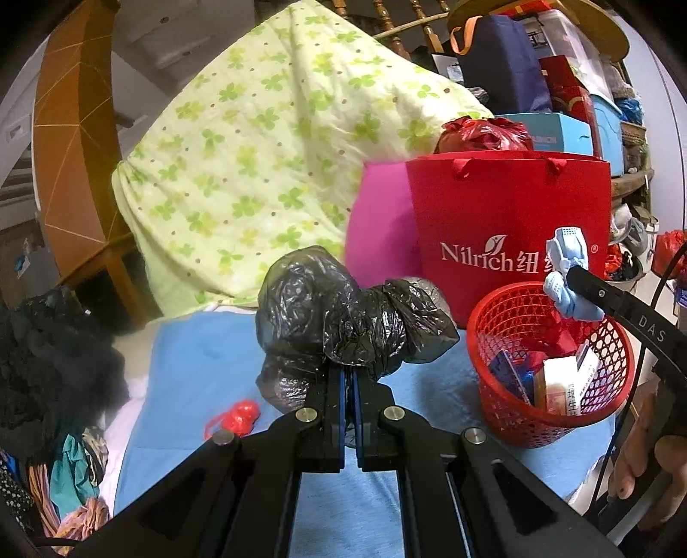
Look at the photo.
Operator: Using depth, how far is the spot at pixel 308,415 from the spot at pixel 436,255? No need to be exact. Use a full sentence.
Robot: As the crow flies, the spot at pixel 308,415 to the spot at pixel 436,255 is 402 millimeters.
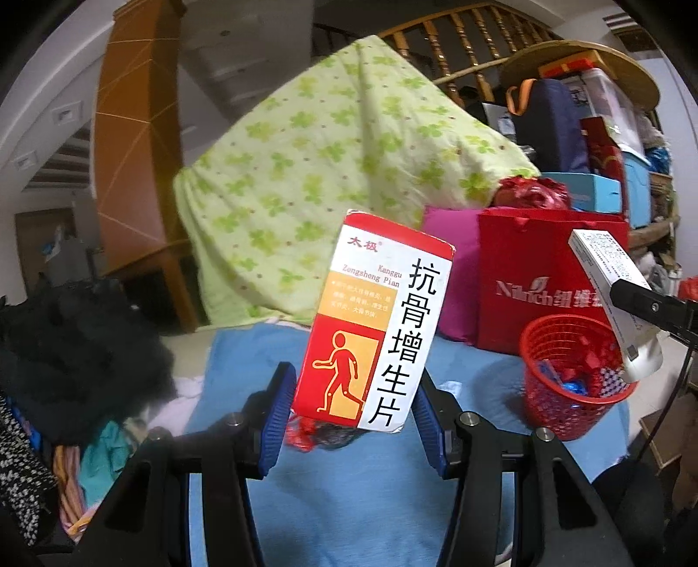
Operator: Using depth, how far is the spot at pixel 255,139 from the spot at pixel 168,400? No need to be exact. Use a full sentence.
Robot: As the crow flies, the spot at pixel 255,139 to the spot at pixel 168,400 is 1117 millimeters.
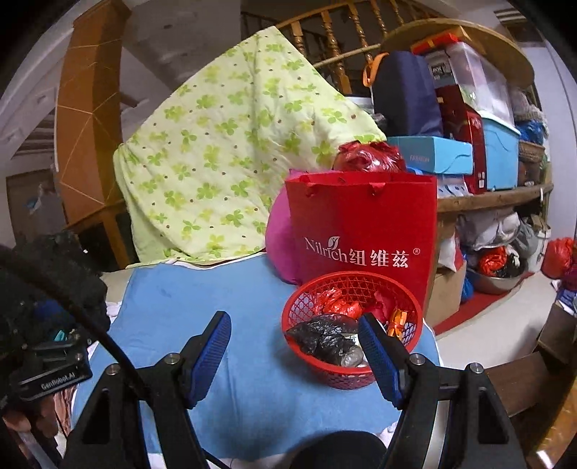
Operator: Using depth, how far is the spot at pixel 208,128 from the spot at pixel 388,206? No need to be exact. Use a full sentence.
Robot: As the crow flies, the spot at pixel 208,128 to the spot at pixel 388,206 is 1118 millimeters.
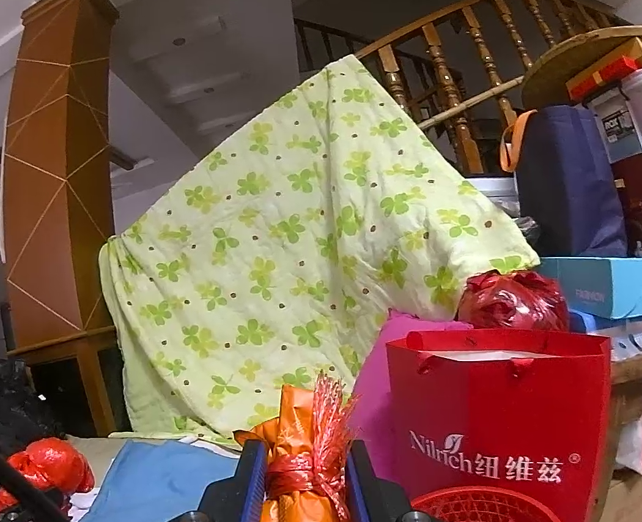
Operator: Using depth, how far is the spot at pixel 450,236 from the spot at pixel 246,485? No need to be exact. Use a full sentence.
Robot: As the crow flies, the spot at pixel 450,236 to the spot at pixel 246,485 is 830 millimeters.
